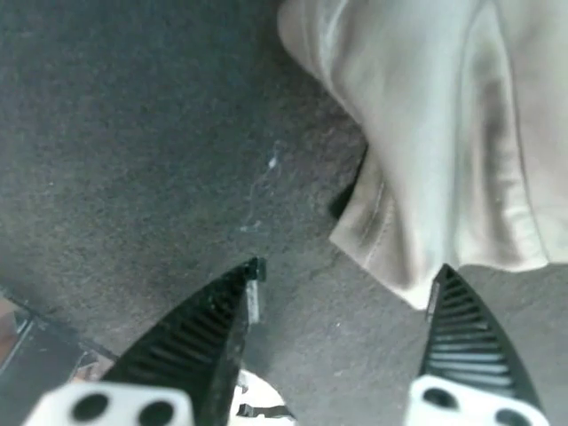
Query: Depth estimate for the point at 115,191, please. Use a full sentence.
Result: The point at 115,191 is at a depth of 15 cm.
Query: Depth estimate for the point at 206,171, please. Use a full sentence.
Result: The point at 206,171 is at a depth of 14 cm.
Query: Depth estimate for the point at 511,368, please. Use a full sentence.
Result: The point at 511,368 is at a depth of 9 cm.
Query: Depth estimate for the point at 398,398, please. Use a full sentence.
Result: The point at 398,398 is at a depth of 24 cm.
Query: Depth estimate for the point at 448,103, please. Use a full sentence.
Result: The point at 448,103 is at a depth of 12 cm.
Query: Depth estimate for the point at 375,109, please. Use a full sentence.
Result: The point at 375,109 is at a depth of 12 cm.
